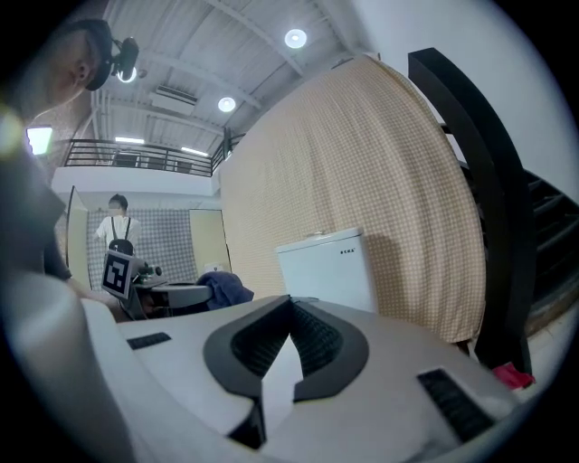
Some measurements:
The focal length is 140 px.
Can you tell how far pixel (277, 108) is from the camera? 82.2 centimeters
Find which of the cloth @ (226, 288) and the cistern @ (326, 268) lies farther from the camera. The cistern
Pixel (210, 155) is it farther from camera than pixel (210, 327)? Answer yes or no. Yes
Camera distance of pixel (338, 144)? 59.6 centimeters
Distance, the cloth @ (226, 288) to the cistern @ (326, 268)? 32.7 centimeters
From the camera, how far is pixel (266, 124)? 89.9 centimeters
